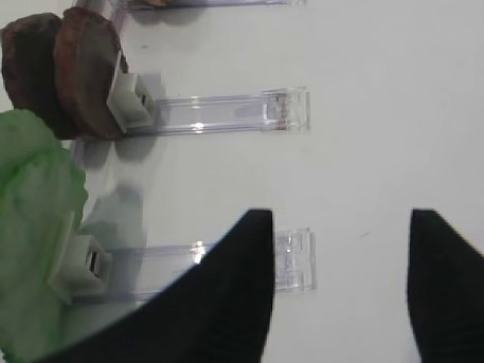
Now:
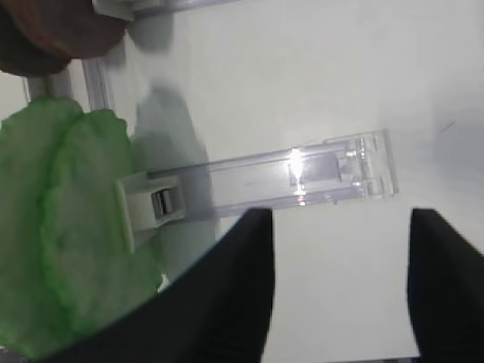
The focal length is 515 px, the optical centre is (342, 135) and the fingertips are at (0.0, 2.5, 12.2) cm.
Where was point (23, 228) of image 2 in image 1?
out of view
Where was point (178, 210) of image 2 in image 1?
[102, 280]
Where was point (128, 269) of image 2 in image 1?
[37, 301]
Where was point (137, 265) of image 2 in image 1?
[45, 306]
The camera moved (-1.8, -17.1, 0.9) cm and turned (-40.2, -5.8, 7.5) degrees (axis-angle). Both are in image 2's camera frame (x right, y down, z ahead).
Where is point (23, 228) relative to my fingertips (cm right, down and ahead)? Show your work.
Match in image 1: out of view, so can't triangulate
Depth by eye ~ 21.3 cm
Right of the camera ~ -13.0 cm
Down from the camera ~ 3.8 cm
Offset = (right, down, depth) - fingertips = (-13.0, 3.8, 21.3) - (0.0, 2.5, 12.2) = (-13.0, 1.3, 9.1) cm
If I closed now, would that point be between the fingertips? no
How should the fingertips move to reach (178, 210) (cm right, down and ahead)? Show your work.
Match in image 1: (102, 280)
Lens distortion: small
With the camera's turn undone = (102, 280) rotated by (40.2, 5.8, -7.5) degrees = (153, -68)
Shift in y = -68 - 210 = -278 px
Pixels from centre = -68 - 135 = -203 px
Depth = (focal length * move down - pixels from centre * move ahead) / shift = (515 * (-17.1) - (-203) * 0.9) / (-278) = (-8806.5 - (-182.7)) / (-278) = -8623.8 / (-278) = 31.0 cm
Right of the camera = (x - centre x) * depth / focal length = (178 - 342) * 31.0 / 515 = -9.9 cm
Down from the camera = (y - centre y) * depth / focal length = (210 - 135) * 31.0 / 515 = 4.5 cm
Offset = (right, down, depth) - fingertips = (-9.9, 4.5, 31.0) - (0.0, 2.5, 12.2) = (-9.9, 2.0, 18.8) cm
If I closed now, would that point be between the fingertips? no
